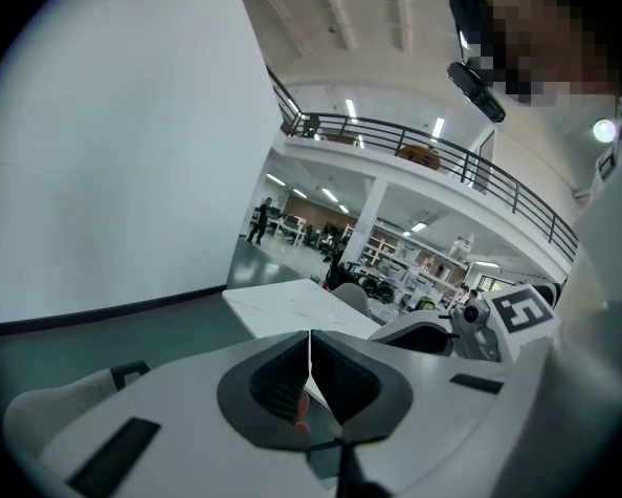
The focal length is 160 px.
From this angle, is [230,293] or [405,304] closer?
[230,293]

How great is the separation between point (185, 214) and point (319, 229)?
4236mm

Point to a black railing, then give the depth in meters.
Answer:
(436, 145), 2.595 meters

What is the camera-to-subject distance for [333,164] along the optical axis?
3.390 meters

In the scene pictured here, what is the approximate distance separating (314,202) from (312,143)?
6.526 ft

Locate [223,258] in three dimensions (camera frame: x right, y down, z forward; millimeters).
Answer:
(-1001, 108, 1677)

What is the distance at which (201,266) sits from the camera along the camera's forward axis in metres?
1.444

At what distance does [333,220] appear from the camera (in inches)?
195.48

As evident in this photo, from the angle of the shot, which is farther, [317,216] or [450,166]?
[317,216]

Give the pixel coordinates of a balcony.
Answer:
(457, 187)

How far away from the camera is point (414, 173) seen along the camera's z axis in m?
2.638

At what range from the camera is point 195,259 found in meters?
1.346

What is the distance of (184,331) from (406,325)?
1688 mm

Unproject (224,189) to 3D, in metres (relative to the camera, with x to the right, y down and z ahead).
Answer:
(-0.804, -0.557, 1.317)

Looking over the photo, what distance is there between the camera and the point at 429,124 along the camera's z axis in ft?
7.827

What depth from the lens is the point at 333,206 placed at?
5012mm

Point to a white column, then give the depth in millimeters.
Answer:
(373, 208), 2843 millimeters

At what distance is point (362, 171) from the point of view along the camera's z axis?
10.219 ft

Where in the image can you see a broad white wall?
[111,158]

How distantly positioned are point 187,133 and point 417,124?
4.137 m

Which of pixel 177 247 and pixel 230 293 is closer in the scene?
pixel 230 293

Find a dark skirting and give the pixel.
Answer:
(102, 315)
